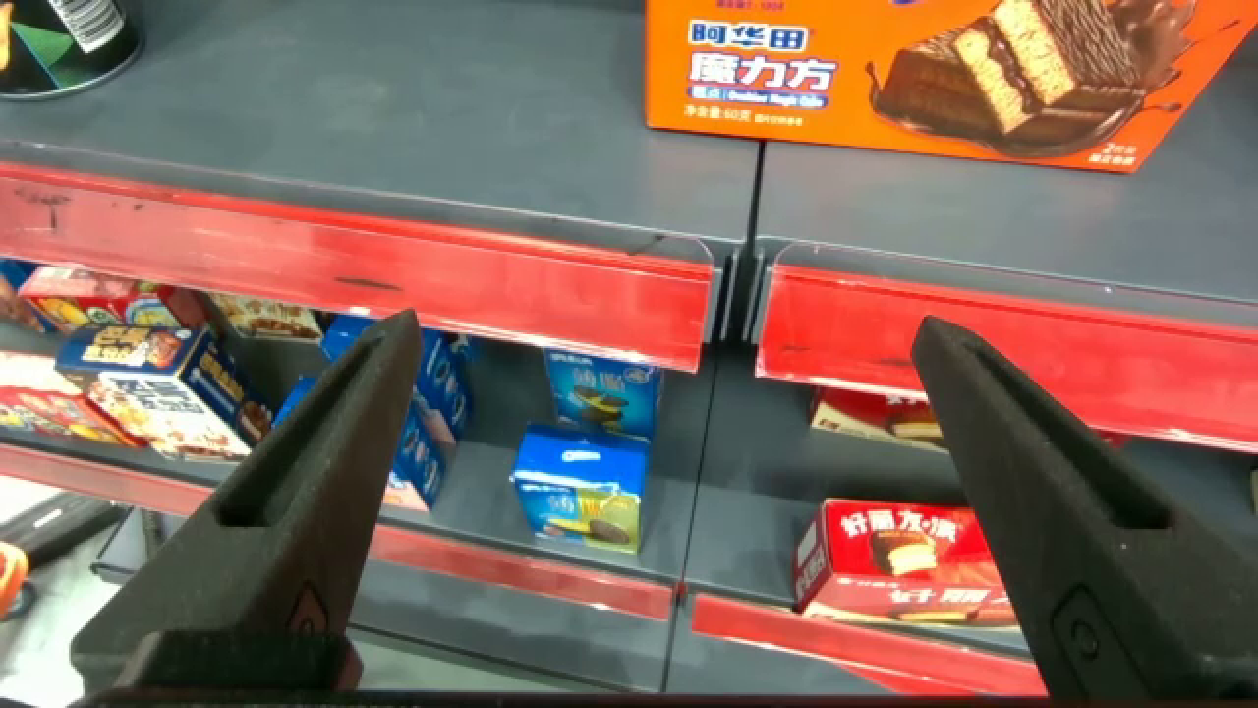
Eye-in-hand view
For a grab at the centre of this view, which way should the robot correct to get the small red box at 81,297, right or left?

left

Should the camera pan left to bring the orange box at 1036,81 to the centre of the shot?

no

